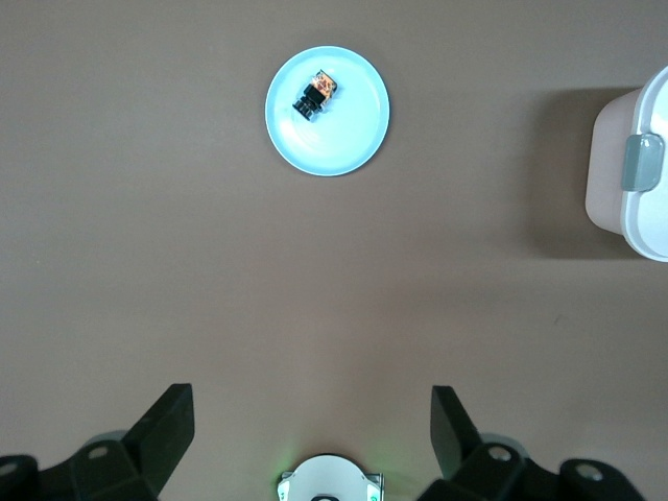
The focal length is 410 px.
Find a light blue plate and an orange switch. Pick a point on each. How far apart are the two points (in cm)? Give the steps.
Light blue plate: pixel (349, 141), depth ≈ 62.2 cm
Orange switch: pixel (315, 93), depth ≈ 58.7 cm
Offset across the image ≈ 7.8 cm
Depth offset = 62.2 - 58.7 = 3.5 cm
Total distance = √(offset across the image² + depth offset²) = √(7.8² + 3.5²) = 8.5 cm
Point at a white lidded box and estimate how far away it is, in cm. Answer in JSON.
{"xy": [637, 177], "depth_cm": 46.9}
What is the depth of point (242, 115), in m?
0.63
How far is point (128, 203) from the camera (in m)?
0.66
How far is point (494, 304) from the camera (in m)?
0.67
